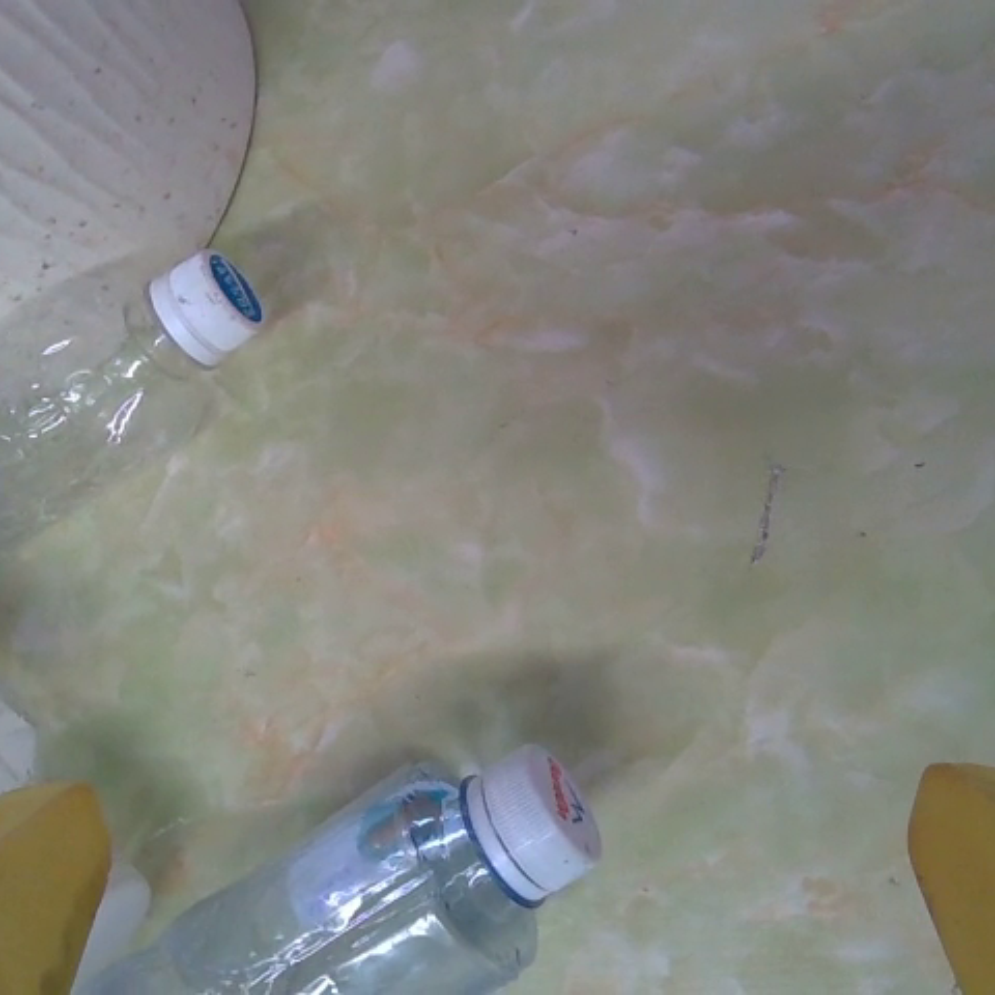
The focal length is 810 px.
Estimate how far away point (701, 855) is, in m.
0.203
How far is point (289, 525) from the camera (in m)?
0.267
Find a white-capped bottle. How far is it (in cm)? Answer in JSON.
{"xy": [67, 399], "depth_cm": 23.9}
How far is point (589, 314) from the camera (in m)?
0.245
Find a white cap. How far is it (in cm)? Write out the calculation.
Location: (533, 823)
Edge pixels: (495, 765), (568, 884)
Apparent size = √((568 - 495)² + (884 - 765)²) = 140 px
Real size ≈ 3.0 cm
Depth = focal length · real size / apparent size = 810 · 3.0 / 140 = 17.4 cm
